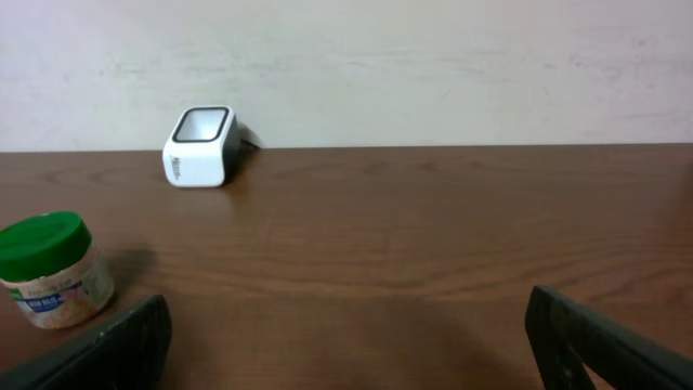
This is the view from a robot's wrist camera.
Q1. Tell me the sideways offset of the green-lidded jar relative to the end effector.
A1. Left: 23.2 centimetres.

Q2. What depth does the camera see the green-lidded jar at?
A2. 27.3 centimetres.

